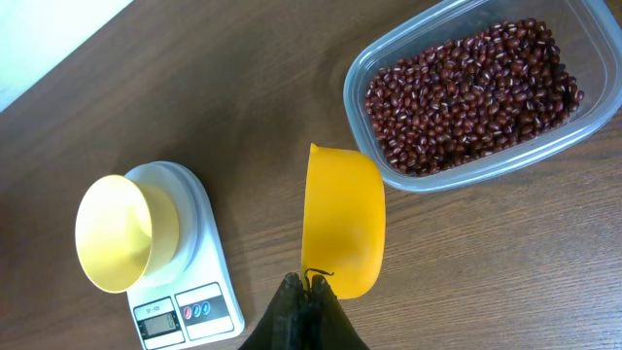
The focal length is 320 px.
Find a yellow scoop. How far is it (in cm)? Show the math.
Pixel: (344, 197)
Endpoints: (304, 219), (384, 224)
Span in the image = √((384 - 304)² + (224 - 219)²) = 80 px
True span ≈ 2.7 cm
Distance = focal length · true span / span in the image = 320 · 2.7 / 80 = 10.8 cm
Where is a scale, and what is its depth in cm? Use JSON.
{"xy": [185, 307], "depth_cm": 35.8}
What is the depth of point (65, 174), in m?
0.506
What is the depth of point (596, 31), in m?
0.183
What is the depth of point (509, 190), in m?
0.255
